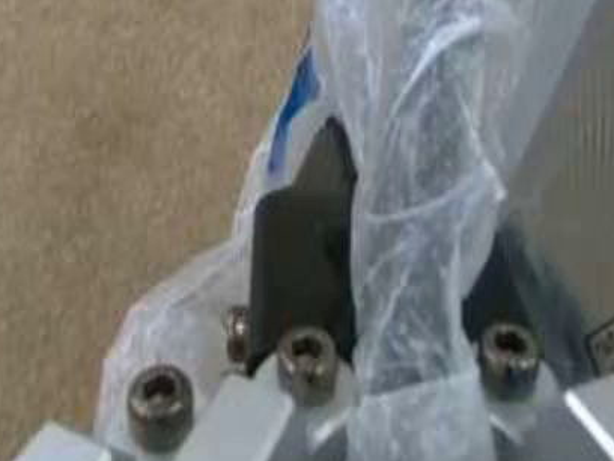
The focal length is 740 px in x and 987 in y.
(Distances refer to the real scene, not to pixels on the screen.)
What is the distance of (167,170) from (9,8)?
5.35 inches

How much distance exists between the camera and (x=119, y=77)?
45.1 centimetres

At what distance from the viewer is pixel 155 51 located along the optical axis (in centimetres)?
46.0

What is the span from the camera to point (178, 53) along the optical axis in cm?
46.1

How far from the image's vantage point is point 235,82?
45.9 cm

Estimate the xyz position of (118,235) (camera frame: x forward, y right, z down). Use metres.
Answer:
(0.416, -0.106, 0.002)

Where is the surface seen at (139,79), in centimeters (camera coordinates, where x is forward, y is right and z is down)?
(45.2, -10.3, -7.0)

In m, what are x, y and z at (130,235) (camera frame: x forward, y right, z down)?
(0.417, -0.099, 0.002)

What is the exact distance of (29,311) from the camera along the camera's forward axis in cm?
39.6

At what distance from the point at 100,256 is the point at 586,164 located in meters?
0.28

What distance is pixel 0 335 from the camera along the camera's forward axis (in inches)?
15.36

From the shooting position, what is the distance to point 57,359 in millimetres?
389

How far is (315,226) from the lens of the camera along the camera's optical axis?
0.389 feet

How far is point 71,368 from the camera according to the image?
388mm
